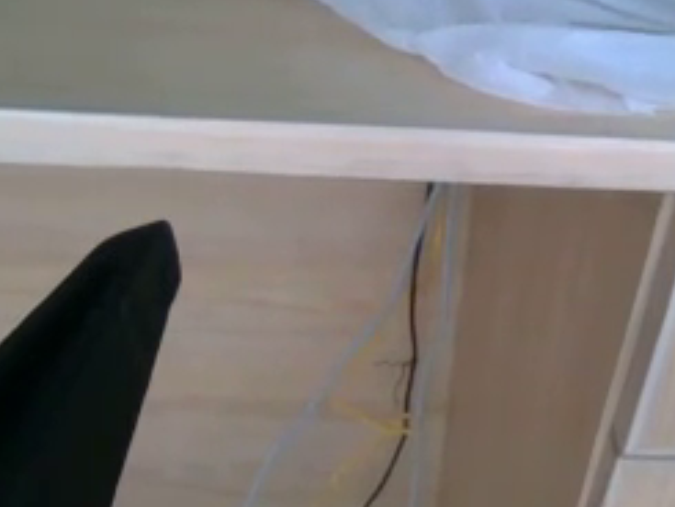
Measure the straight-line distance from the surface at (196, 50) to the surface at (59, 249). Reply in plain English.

The distance is about 600 millimetres.

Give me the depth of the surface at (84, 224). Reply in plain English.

It's 857 millimetres away.

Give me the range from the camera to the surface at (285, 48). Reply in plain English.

321 millimetres or so.

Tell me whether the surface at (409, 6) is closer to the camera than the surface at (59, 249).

Yes

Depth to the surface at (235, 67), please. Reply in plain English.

Approximately 310 millimetres.

